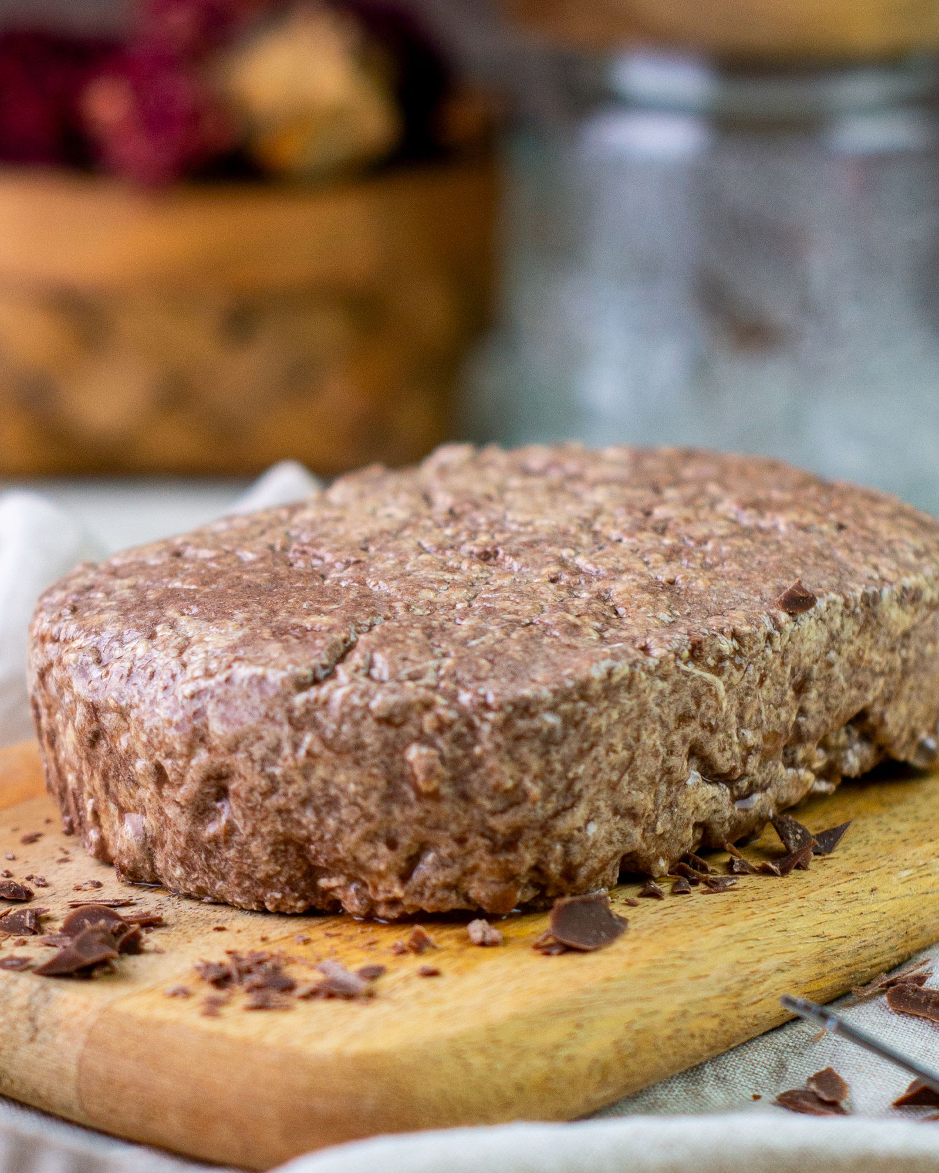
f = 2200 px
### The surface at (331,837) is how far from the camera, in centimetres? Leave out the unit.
36.0

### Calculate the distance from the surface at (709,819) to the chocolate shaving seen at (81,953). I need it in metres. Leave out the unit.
0.111

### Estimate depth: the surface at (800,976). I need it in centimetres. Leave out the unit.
36.7

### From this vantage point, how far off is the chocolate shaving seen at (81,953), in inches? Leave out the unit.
13.7

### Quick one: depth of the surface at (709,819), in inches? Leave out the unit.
15.1

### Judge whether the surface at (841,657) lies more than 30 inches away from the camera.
No

